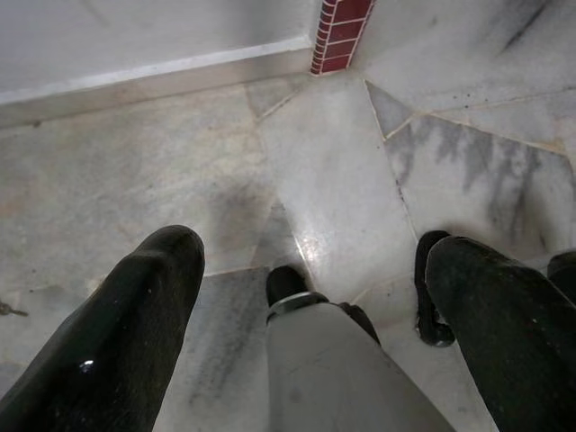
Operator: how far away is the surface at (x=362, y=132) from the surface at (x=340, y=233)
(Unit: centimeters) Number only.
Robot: 18.5
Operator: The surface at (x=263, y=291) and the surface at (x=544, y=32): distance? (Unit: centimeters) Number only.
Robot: 69.8
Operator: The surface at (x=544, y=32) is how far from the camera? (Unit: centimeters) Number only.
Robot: 67.3
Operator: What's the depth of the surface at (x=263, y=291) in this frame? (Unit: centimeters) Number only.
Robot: 64.3
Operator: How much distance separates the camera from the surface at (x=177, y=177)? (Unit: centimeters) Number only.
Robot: 65.2
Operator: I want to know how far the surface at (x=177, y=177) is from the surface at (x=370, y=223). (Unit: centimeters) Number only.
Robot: 35.2
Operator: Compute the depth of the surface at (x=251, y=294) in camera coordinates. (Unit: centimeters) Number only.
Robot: 64.3
